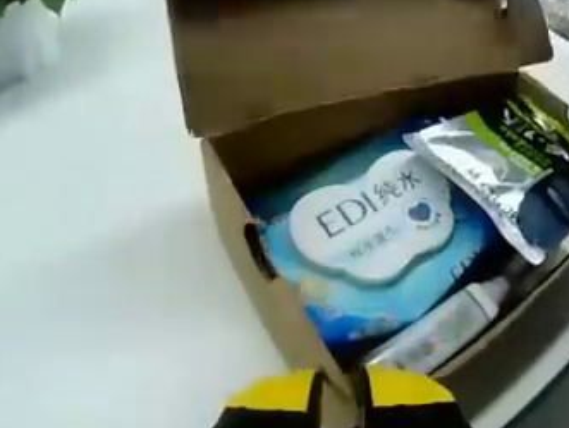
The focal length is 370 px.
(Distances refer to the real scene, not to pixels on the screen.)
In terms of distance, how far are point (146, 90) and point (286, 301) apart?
347 mm

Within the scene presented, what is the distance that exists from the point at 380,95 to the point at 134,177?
0.695 ft

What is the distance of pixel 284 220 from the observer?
0.222 metres

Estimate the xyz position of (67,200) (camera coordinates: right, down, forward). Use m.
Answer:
(-0.194, -0.011, 0.280)

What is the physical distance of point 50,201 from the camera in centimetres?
27.9

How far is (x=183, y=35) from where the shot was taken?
169mm

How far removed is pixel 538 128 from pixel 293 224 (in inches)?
8.64

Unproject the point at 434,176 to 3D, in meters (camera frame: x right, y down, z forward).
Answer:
(0.101, -0.026, 0.230)

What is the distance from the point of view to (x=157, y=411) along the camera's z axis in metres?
0.179

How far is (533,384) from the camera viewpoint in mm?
177

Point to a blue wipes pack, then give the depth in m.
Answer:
(372, 229), 0.212 m

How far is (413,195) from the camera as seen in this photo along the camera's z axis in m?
0.223

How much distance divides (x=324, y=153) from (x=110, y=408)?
8.43 inches

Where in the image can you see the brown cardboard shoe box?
[294, 298]

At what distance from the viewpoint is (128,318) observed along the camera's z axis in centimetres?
21.6

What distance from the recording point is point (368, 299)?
19.4cm

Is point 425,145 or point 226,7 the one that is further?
point 425,145

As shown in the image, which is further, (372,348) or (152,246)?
(152,246)

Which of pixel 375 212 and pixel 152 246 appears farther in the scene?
pixel 152 246
